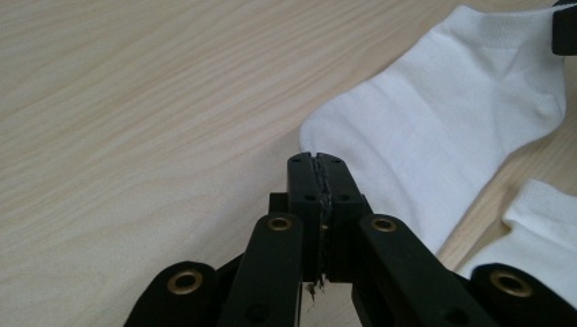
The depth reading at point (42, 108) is 0.161 metres.
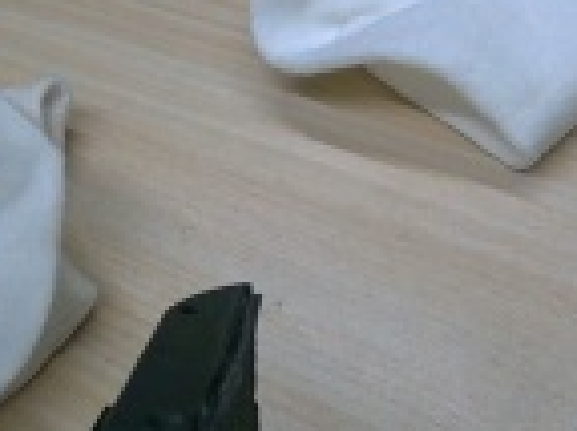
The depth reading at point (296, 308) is 0.159 metres.
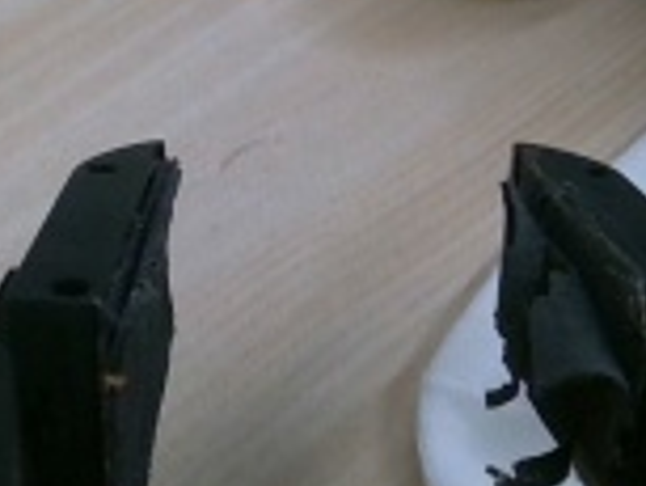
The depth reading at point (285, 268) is 0.148 metres.
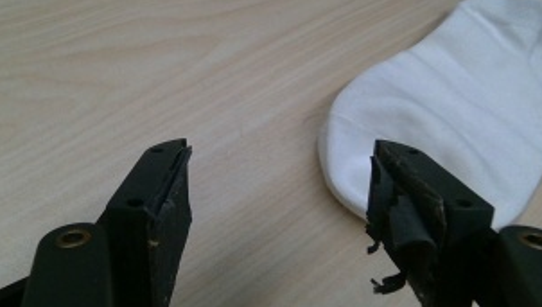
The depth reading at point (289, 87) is 0.179 metres.
